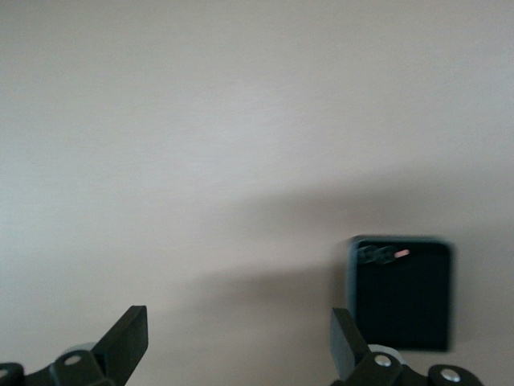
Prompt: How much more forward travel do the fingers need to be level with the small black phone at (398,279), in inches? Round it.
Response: 2 in.

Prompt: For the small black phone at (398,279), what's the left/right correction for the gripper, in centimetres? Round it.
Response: Right 10 cm.

